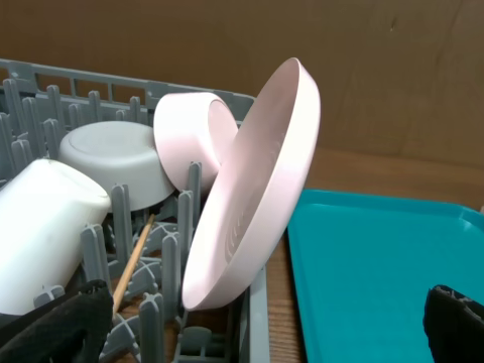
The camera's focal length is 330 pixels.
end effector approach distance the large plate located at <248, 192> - 6.9 inches
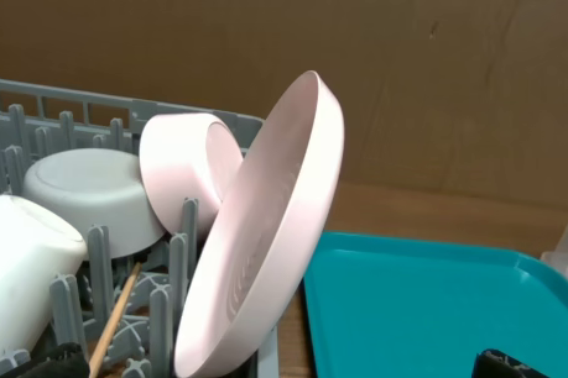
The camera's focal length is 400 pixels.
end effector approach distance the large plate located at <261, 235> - 6.7 inches
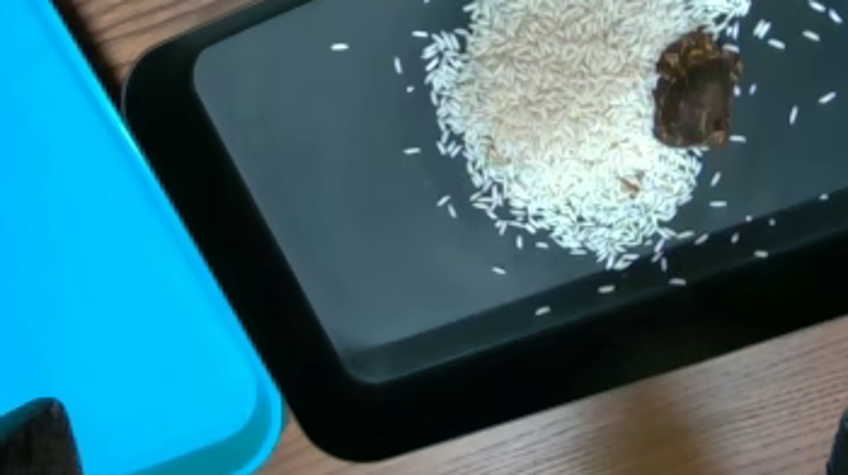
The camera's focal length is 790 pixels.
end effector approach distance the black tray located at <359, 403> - 7.9 inches
